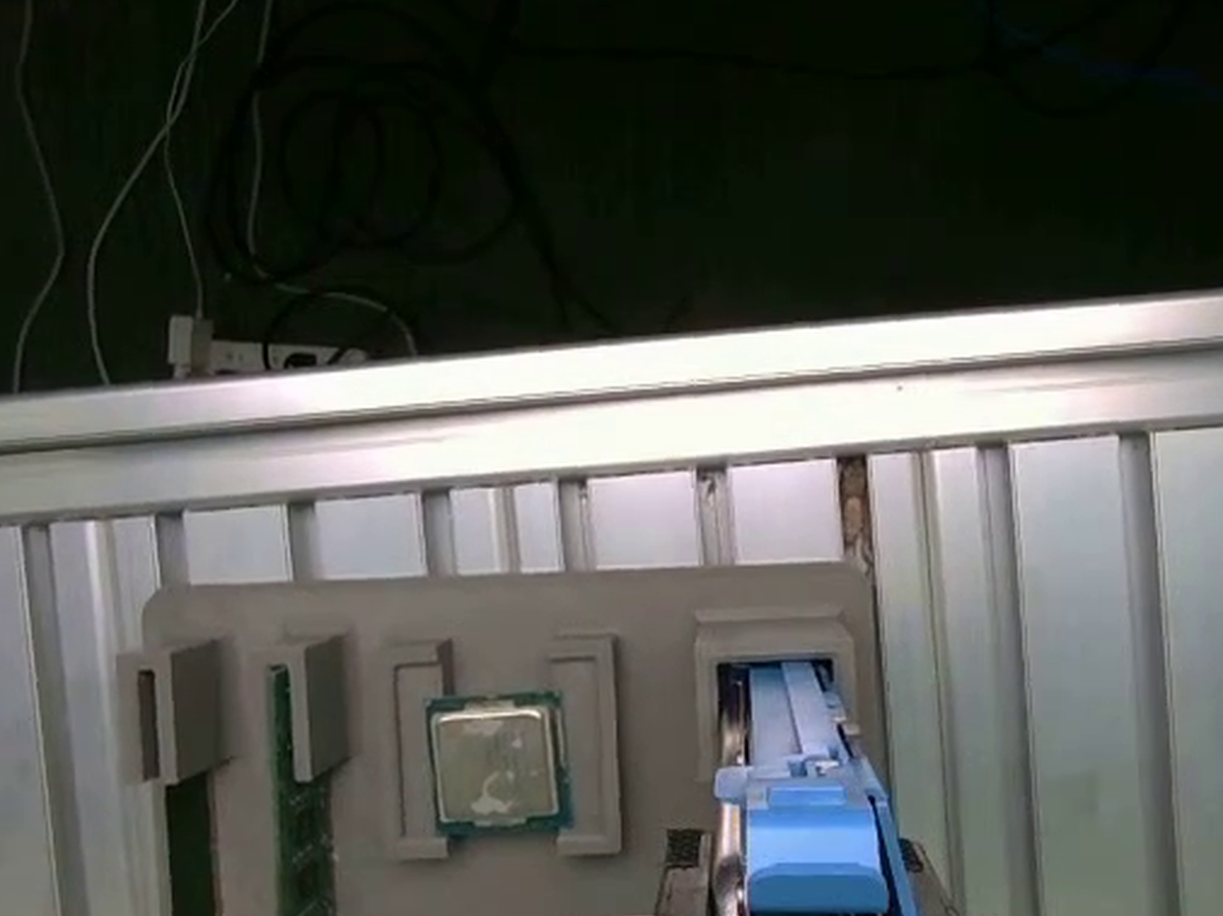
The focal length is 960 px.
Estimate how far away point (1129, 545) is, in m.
0.273
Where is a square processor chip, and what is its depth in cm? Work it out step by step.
Location: (499, 755)
Edge pixels: (492, 696), (503, 831)
Span in pixels = sqrt((503 - 492)**2 + (831 - 696)**2) = 135 px
True span ~ 3.7 cm
Distance = focal length * true span / span in pixels = 960 * 3.7 / 135 = 26.3 cm
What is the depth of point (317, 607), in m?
0.271
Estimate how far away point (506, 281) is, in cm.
111.1
